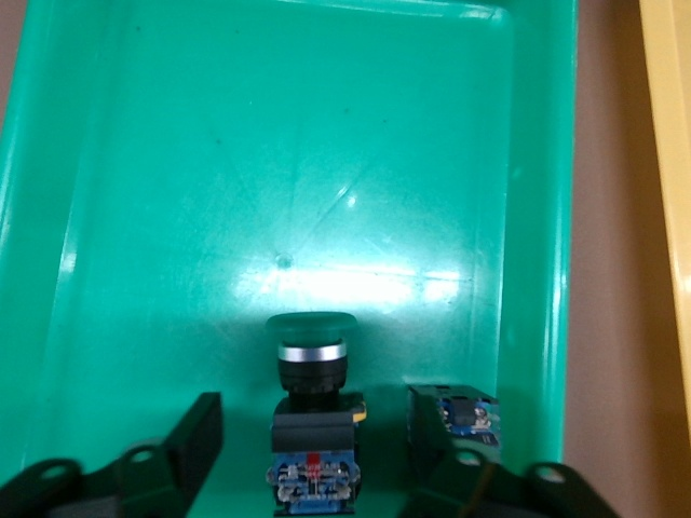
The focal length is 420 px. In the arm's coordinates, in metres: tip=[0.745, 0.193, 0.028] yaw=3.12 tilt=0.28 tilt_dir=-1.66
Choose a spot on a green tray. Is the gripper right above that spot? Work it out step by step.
Green tray: pixel (221, 164)
Where the gripper would land: (320, 412)
Offset right in the picture: about -0.050 m
Offset up in the picture: about 0.113 m
Picture right, in the arm's axes = (cos(yaw), sin(yaw)) = (cos(3.12), sin(3.12)) = (-1.000, 0.022)
Picture up, in the arm's axes = (-sin(yaw), cos(yaw)) = (-0.022, -1.000)
Move = offset right * picture right + offset up * picture up = -0.050 * (-1.000, 0.022) + 0.113 * (-0.022, -1.000) = (0.048, -0.114) m
New position = tip + move = (0.745, 0.193) + (0.048, -0.114) = (0.793, 0.079) m
Length of the move = sqrt(0.048^2 + (-0.114)^2) = 0.124 m
Lined up (within 0.02 m)? 0.124 >= 0.02, so no
